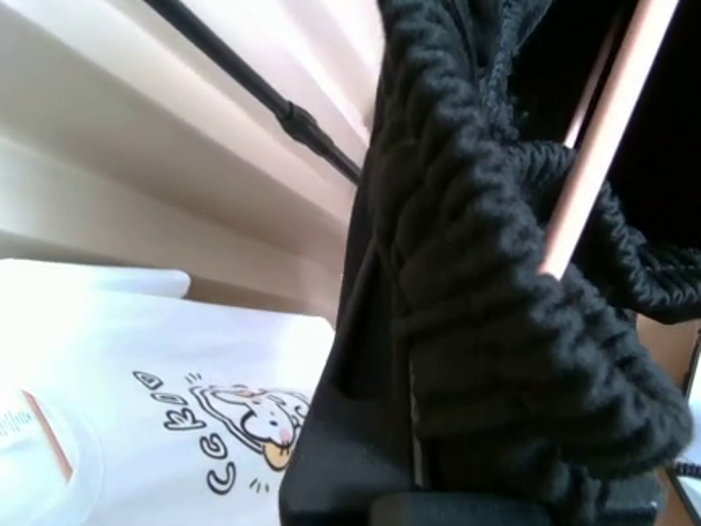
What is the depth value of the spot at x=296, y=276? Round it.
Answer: Close to 44 in.
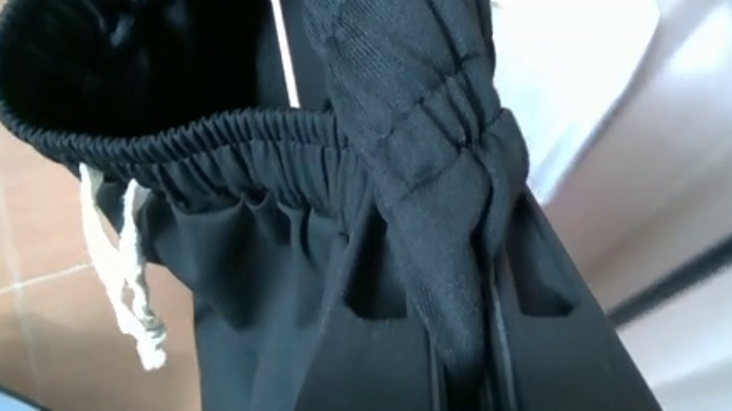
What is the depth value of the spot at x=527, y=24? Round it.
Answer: Close to 23 in.
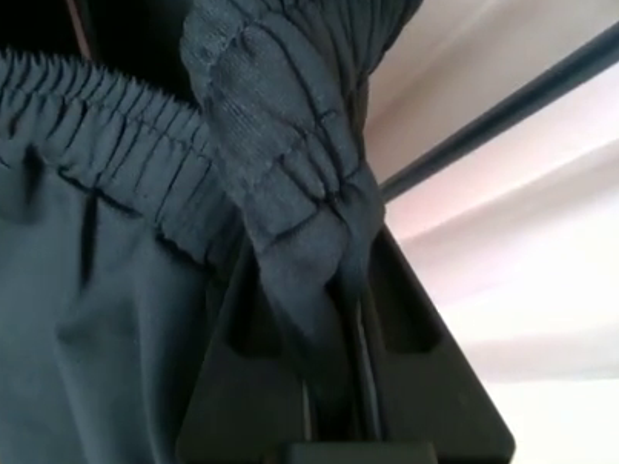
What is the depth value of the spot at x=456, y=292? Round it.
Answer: Close to 35 in.
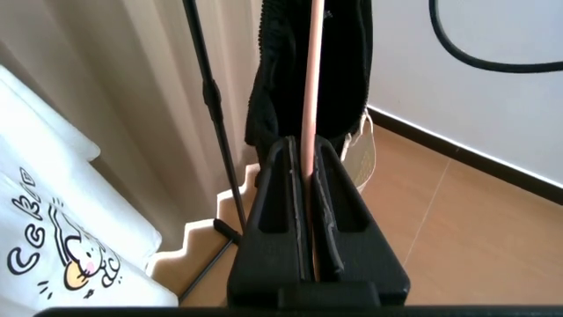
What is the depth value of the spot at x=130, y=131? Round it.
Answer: Close to 31 in.
